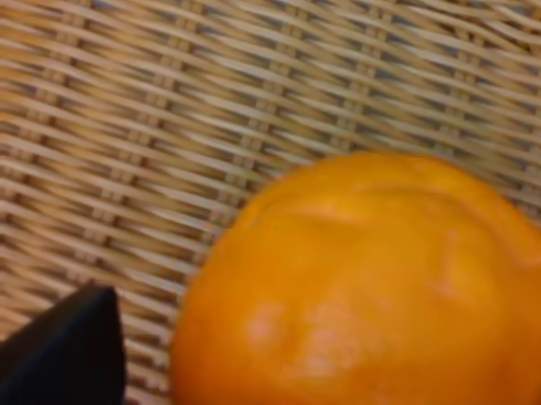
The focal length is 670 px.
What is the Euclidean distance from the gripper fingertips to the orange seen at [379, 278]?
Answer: Something like 20 mm.
